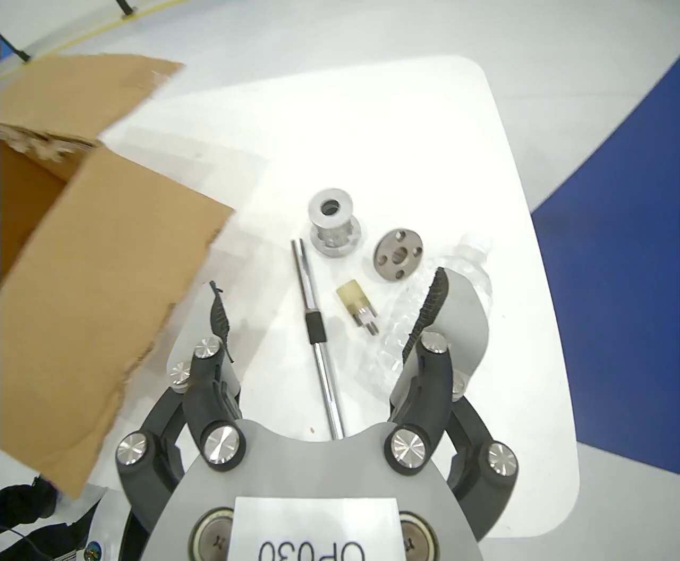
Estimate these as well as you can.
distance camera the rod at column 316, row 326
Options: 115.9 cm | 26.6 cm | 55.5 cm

26.6 cm

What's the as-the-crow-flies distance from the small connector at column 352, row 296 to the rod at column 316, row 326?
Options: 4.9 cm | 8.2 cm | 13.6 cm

4.9 cm

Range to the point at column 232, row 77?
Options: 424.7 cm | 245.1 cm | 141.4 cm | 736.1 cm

141.4 cm

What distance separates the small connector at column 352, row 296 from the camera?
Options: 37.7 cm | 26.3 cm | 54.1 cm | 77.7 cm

26.3 cm

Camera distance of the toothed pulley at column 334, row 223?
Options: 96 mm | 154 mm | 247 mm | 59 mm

247 mm

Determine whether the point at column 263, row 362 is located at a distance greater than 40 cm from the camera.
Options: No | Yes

No

